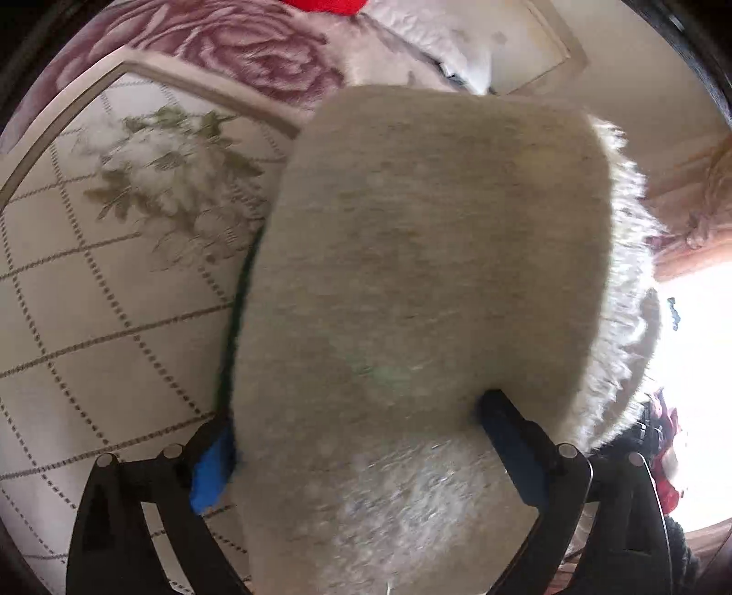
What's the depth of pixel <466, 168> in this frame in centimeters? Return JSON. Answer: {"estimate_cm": 9.7}
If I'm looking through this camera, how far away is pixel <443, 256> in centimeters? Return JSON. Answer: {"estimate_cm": 9.8}
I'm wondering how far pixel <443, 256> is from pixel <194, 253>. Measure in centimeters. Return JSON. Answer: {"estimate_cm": 13.0}
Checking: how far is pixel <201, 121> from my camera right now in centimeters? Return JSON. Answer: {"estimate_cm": 14.7}
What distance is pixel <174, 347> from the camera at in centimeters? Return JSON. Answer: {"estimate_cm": 11.7}
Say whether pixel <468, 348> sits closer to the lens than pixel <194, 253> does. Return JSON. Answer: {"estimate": true}
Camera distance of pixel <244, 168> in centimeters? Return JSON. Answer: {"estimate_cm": 16.4}
